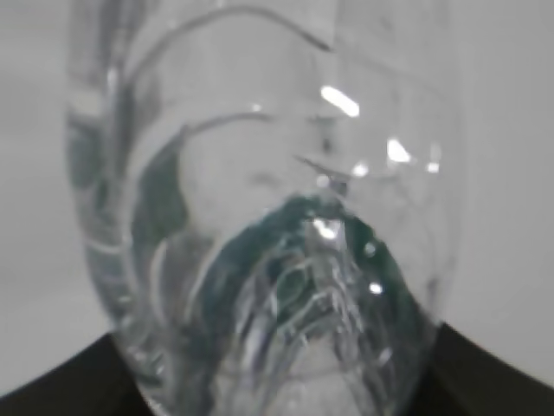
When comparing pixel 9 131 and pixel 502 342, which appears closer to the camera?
pixel 9 131

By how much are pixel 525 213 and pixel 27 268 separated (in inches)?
15.17

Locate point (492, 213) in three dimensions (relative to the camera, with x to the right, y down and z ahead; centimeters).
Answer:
(18.6, 1.8, 37.1)

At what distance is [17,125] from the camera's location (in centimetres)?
26.4

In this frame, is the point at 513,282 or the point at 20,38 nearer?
the point at 20,38

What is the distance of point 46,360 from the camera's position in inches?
12.07

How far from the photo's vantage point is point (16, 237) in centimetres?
27.1

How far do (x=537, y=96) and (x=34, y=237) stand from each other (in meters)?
0.40

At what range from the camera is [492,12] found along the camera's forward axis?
0.37 m

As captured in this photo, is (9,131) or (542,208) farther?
(542,208)

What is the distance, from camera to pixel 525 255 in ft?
1.19

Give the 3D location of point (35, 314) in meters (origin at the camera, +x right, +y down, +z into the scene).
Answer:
(-0.166, 0.083, 0.292)

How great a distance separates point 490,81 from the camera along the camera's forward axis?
0.37 metres

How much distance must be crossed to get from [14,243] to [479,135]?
36.7cm

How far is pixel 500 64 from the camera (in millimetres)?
369

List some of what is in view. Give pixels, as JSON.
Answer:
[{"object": "clear ribbed bottle", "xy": [260, 233]}]

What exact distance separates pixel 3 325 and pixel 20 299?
0.02m

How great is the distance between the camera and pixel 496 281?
0.37 m
